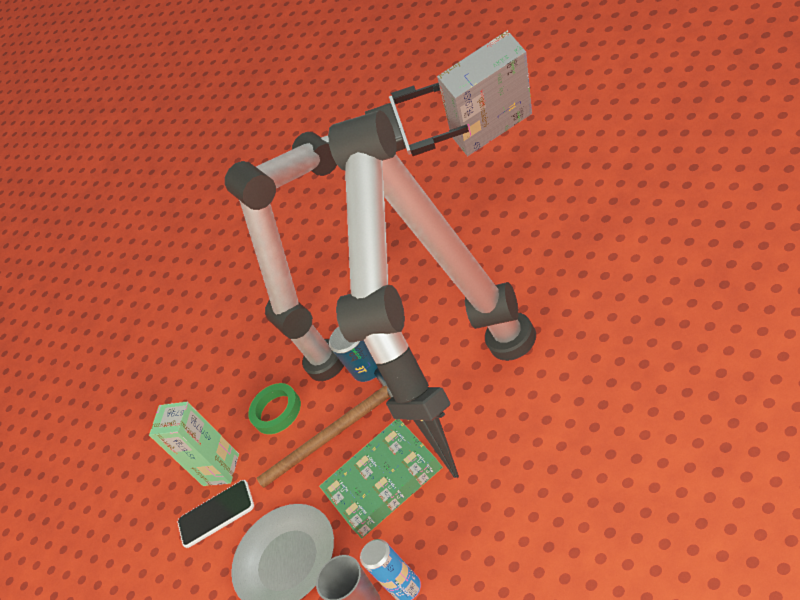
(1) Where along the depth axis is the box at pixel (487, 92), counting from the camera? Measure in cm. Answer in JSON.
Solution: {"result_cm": 227}
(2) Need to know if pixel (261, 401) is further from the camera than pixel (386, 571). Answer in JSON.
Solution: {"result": true}
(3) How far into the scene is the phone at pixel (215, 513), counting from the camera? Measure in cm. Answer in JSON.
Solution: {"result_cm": 231}
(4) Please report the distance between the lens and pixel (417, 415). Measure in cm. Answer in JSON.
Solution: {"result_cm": 178}
